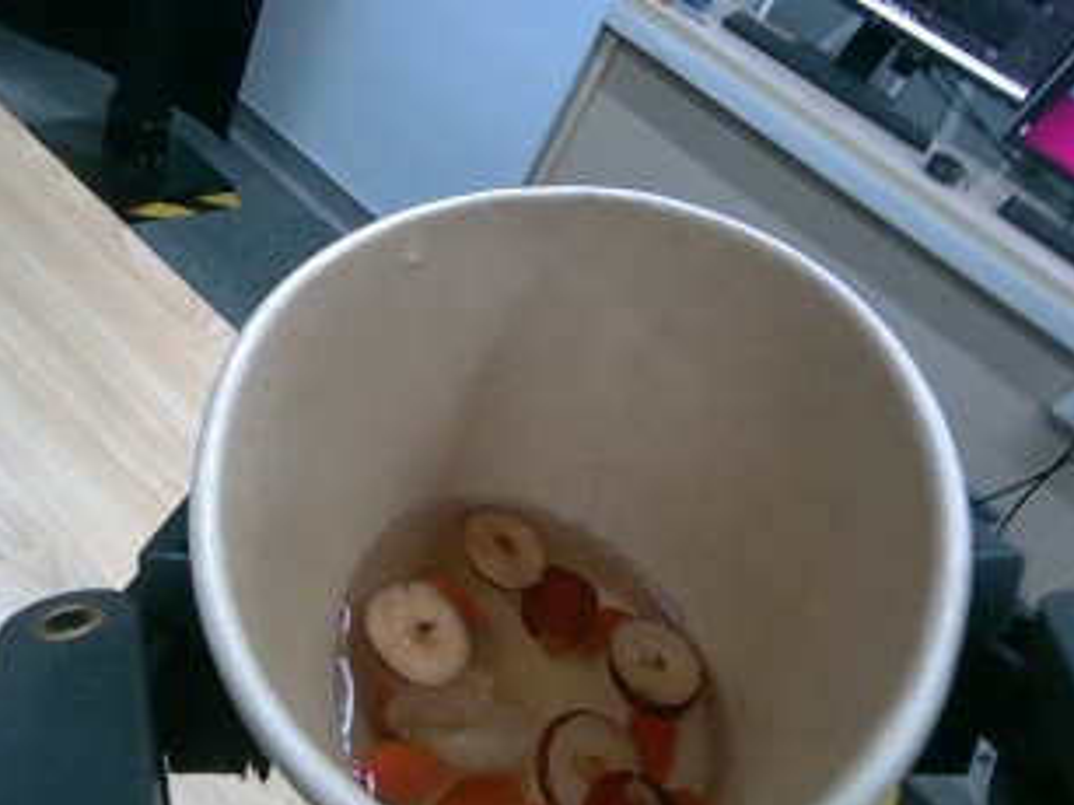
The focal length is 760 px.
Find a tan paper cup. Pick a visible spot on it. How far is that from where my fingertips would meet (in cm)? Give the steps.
Where the fingertips would meet: at (537, 464), depth: about 11.2 cm
Tan paper cup: at (564, 351), depth: about 11.7 cm
Forward = object depth - fingertip depth = 11.7 - 11.2 = 0.5 cm
Right of the fingertips: about 0.5 cm
Down from the fingertips: about -1.7 cm
Distance = sqrt(forward^2 + right^2 + down^2) = sqrt(0.5^2 + 0.5^2 + (-1.7)^2) = 1.8 cm
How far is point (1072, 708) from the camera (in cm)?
5.7
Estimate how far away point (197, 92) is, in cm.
154.3
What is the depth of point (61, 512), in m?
0.369
